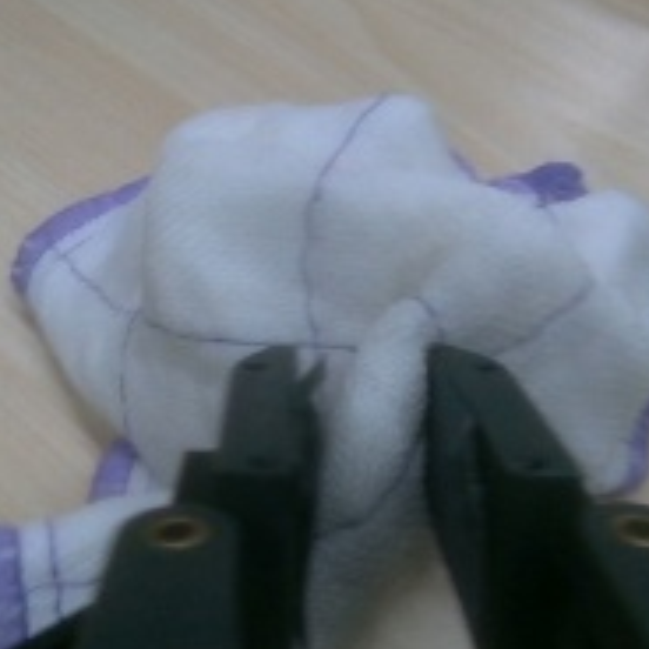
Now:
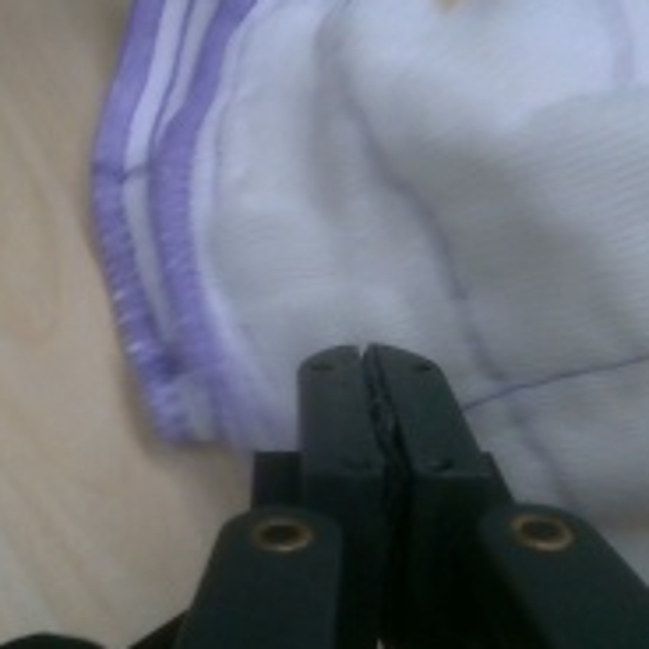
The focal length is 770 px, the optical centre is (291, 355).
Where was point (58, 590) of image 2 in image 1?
out of view
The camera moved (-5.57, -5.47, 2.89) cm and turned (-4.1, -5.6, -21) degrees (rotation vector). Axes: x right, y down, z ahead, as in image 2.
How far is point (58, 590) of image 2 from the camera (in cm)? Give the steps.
Same point in image 1: out of view, so can't triangulate
Estimated depth ≈ 11.7 cm
